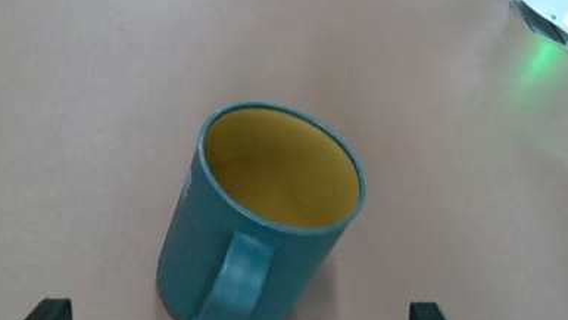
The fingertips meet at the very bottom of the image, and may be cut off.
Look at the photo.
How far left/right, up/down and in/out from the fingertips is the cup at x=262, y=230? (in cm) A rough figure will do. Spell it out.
Right zero centimetres / up zero centimetres / forward six centimetres.
